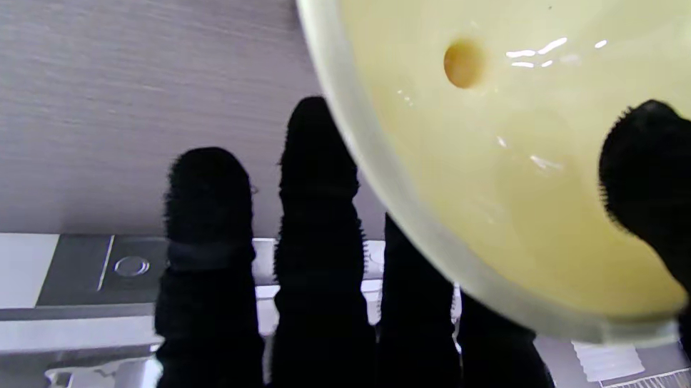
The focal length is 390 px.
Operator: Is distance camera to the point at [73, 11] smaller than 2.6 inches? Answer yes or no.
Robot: no
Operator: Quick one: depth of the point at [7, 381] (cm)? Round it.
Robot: It's 32 centimeters away.
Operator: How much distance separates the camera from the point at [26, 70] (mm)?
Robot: Roughly 162 millimeters.
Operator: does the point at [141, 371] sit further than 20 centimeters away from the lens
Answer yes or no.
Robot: yes
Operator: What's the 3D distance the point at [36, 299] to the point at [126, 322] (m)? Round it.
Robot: Estimated: 0.07 meters.
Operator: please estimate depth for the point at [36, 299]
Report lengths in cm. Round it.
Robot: 35 centimeters.
